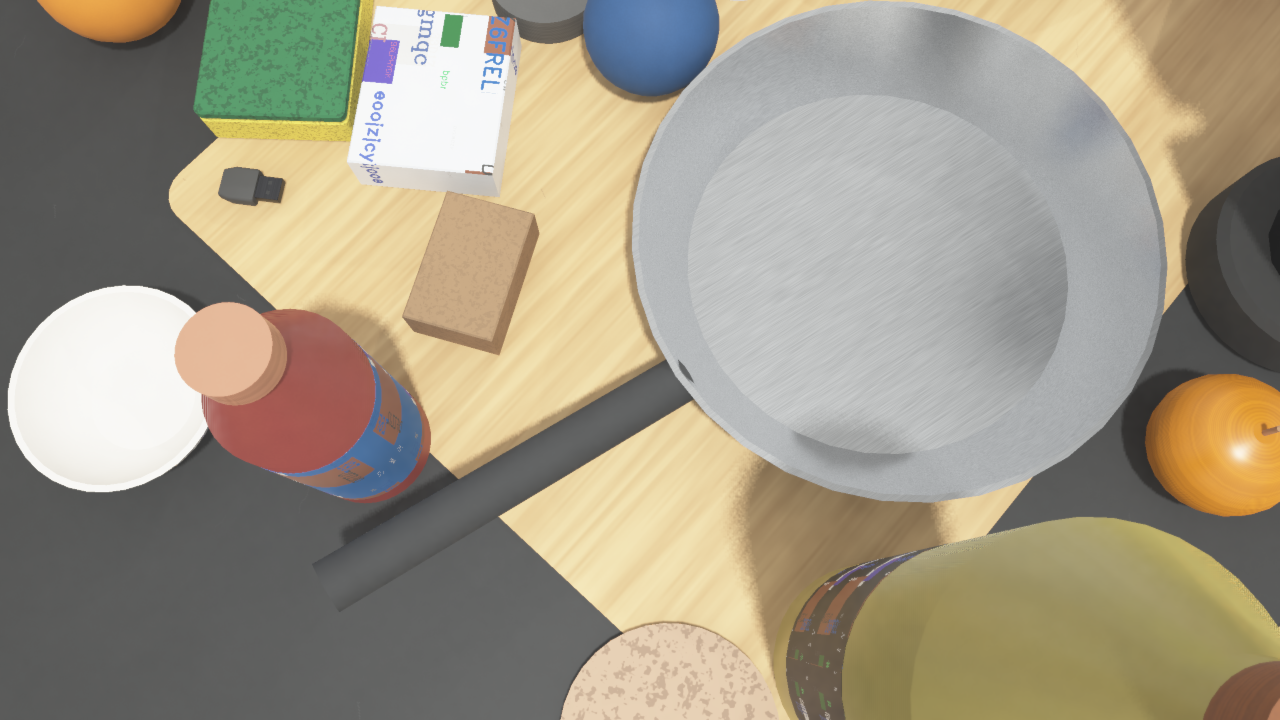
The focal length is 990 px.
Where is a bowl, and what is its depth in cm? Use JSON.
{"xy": [106, 391], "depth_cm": 47.1}
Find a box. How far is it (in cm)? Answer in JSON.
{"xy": [436, 101], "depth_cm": 48.2}
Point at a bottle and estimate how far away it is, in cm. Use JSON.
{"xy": [303, 401], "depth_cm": 33.0}
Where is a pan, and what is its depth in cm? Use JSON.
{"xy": [862, 273], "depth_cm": 48.4}
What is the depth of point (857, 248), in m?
0.49
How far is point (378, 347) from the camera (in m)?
0.48
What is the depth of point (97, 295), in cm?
45.5
